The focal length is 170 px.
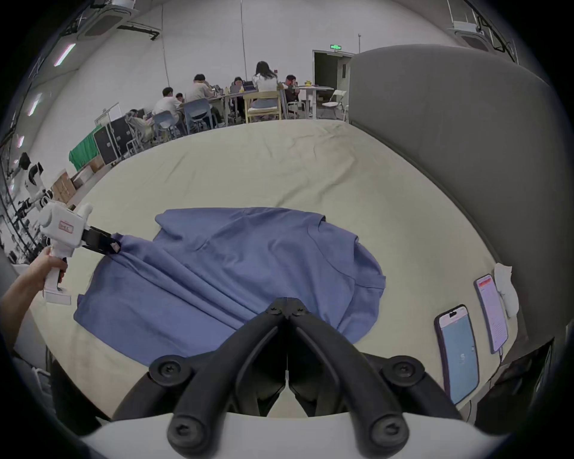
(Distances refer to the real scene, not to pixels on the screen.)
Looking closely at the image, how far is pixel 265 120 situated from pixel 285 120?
190.9 centimetres

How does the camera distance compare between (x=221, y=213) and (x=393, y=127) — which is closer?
(x=221, y=213)

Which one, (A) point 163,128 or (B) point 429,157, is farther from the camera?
(A) point 163,128

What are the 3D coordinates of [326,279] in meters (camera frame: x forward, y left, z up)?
(0.225, -0.055, -0.069)

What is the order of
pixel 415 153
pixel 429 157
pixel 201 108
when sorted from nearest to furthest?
pixel 429 157 → pixel 415 153 → pixel 201 108

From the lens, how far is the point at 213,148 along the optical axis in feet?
2.205

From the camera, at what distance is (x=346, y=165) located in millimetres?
489

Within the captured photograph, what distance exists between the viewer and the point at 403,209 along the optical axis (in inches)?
13.41

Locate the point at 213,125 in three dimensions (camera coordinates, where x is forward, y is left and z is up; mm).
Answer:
(2463, 1289, 1830)

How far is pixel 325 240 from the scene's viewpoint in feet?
0.881

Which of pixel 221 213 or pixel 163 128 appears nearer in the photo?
pixel 221 213

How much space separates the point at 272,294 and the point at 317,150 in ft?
1.750

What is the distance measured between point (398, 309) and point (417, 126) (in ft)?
2.066

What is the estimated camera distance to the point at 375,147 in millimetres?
625

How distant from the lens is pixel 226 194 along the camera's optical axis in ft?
1.301

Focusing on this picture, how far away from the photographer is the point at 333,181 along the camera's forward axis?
0.419 metres

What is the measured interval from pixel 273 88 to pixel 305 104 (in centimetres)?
177.9

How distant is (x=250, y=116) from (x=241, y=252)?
2907 millimetres

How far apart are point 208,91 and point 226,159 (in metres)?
2.793

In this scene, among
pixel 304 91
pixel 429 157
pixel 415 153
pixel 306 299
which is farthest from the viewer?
pixel 304 91

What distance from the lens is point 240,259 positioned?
254mm

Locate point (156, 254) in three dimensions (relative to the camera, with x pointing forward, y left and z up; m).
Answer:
(0.255, 0.244, -0.046)

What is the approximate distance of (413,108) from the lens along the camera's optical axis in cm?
40.5
